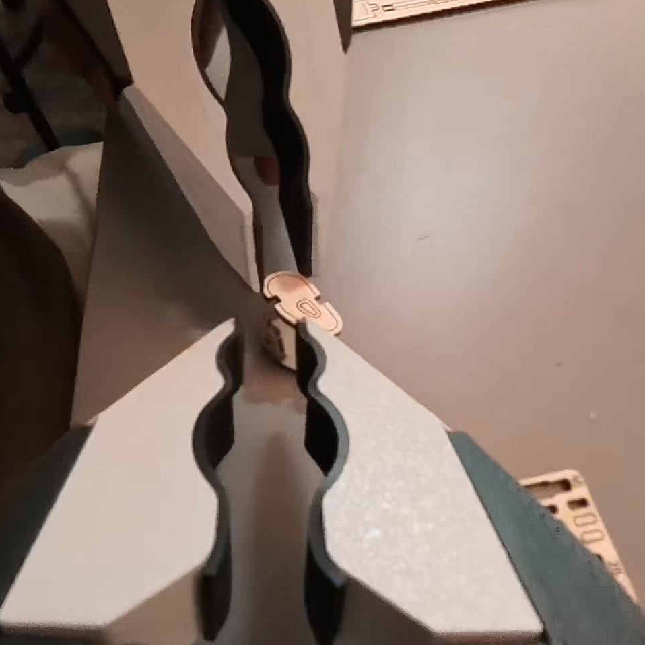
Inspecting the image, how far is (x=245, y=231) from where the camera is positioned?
0.157 meters

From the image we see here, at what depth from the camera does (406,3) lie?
0.877 feet

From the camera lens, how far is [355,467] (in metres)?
0.085

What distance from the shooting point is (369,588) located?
0.216 ft

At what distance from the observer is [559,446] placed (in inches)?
6.67

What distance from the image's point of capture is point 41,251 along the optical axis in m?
0.222

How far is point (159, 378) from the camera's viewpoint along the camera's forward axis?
4.07 inches

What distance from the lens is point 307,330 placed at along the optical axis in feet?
0.414

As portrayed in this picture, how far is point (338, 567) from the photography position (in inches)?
2.70
